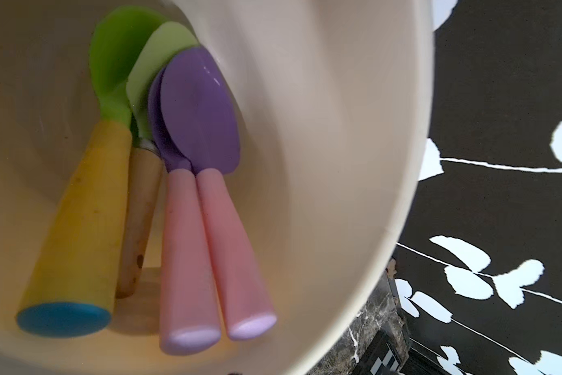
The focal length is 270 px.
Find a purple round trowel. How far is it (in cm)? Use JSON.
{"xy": [197, 109], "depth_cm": 19.0}
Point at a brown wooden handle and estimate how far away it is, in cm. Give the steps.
Position in the image: (145, 168)
Endpoints: (132, 294), (148, 150)
Apparent span = sqrt((148 - 132)**2 + (294 - 150)**2) = 145 px
Physical span ~ 8.0 cm
Distance from the camera = focal length * physical span / apparent span = 270 * 8.0 / 145 = 14.9 cm
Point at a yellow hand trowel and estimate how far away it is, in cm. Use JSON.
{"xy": [67, 306], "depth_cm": 8.9}
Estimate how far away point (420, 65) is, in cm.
13.4
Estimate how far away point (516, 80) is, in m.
0.247
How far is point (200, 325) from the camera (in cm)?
11.5
